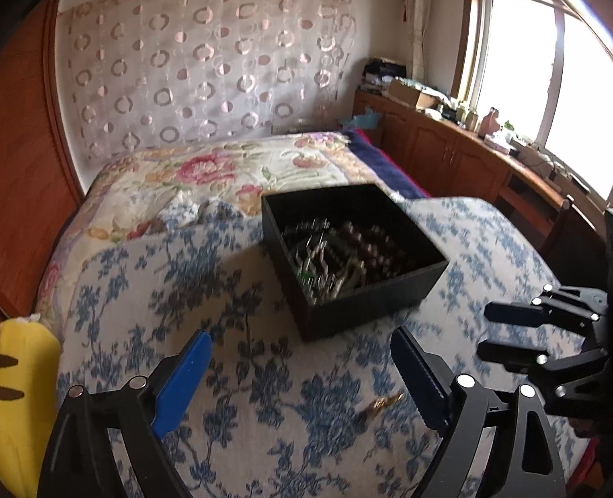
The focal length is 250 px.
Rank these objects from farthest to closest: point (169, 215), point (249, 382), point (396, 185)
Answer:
point (396, 185) > point (169, 215) > point (249, 382)

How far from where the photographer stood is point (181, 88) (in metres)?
1.383

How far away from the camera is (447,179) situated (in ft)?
4.369

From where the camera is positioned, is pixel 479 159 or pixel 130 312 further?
pixel 479 159

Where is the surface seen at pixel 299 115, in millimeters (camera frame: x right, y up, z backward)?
(-56, 1138, -1881)

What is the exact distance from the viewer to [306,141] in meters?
1.246

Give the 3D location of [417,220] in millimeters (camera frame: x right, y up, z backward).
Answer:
(154, 42, -319)

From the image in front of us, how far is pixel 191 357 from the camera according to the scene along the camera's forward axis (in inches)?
3.40

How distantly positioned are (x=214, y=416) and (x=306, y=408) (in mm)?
66

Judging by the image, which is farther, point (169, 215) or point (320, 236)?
point (169, 215)

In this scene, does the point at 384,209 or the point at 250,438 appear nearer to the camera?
the point at 250,438

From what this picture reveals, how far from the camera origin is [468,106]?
1372 mm

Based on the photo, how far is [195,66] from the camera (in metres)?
1.308

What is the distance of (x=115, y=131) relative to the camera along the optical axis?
1.335m

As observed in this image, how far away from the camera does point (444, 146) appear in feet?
4.185

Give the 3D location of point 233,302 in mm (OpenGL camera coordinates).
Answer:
(-64, -47, -206)

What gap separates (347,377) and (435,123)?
1.645m

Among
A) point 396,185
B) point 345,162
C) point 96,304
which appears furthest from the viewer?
point 345,162

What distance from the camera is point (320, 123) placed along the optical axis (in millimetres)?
1987

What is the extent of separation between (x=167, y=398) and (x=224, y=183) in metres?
0.928

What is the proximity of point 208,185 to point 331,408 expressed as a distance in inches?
35.85

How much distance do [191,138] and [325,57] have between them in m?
1.269

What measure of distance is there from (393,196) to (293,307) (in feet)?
2.724
